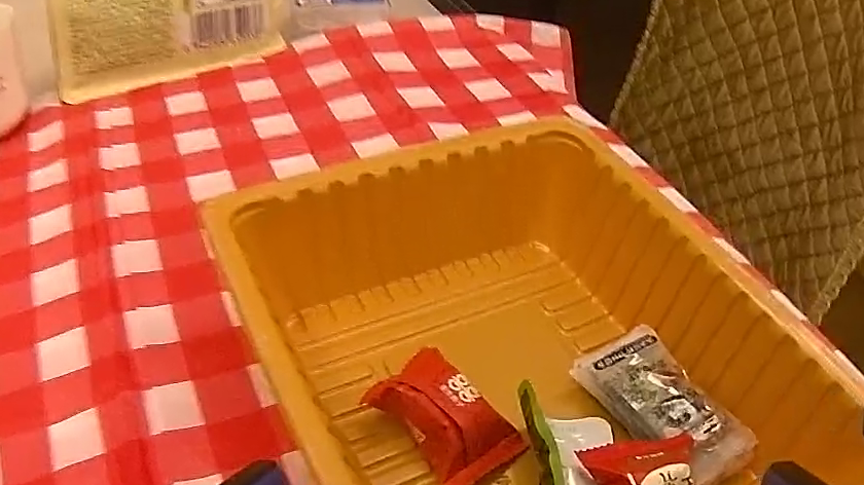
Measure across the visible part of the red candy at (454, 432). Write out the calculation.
Physical size ≈ 5.9 cm
Edges: (399, 373), (491, 471)
Size in the image = √((491 - 399)² + (471 - 373)²) = 134 px
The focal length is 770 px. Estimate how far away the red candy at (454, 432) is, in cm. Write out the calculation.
Distance from the camera = focal length × physical size / size in the image = 770 × 5.9 / 134 = 33.9 cm
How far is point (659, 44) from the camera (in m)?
0.96
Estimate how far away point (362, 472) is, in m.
0.32
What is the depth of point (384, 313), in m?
0.39
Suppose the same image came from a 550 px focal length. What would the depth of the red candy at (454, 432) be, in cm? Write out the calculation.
Distance from the camera = focal length × physical size / size in the image = 550 × 5.9 / 134 = 24.2 cm
